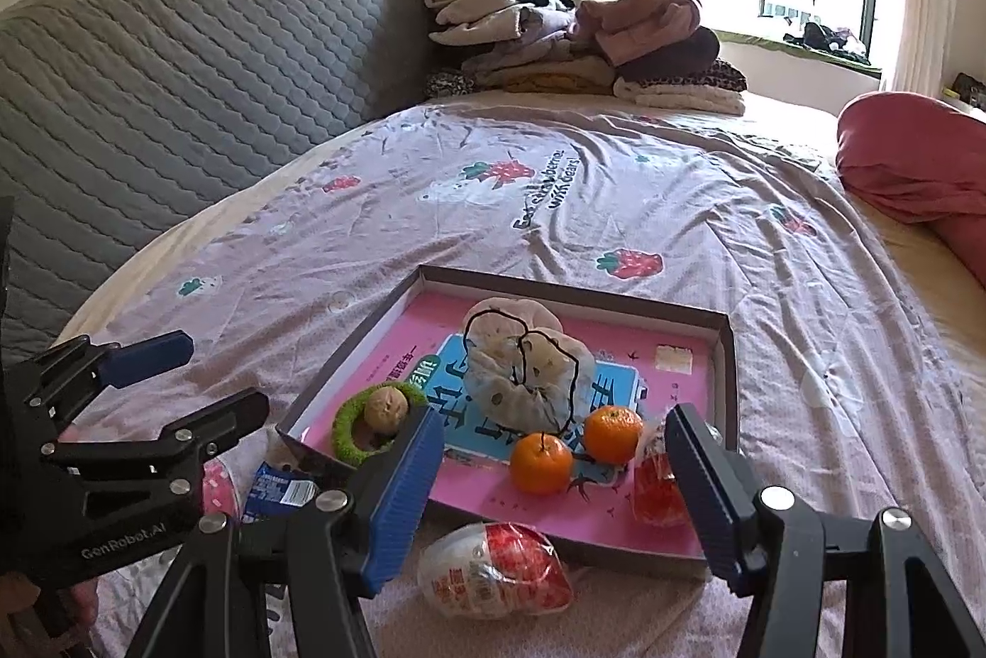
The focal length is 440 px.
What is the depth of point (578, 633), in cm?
18.5
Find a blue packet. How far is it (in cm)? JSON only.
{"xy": [281, 488], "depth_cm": 22.4}
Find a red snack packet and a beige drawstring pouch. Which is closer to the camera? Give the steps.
Red snack packet: at (653, 485), depth ≈ 22.3 cm
Beige drawstring pouch: at (523, 371), depth ≈ 31.3 cm
Comparison: 22.3 < 31.3
Closer to the camera: red snack packet
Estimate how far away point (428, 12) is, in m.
1.178
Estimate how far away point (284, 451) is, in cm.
27.3
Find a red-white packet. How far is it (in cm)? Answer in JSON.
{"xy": [494, 569], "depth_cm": 17.4}
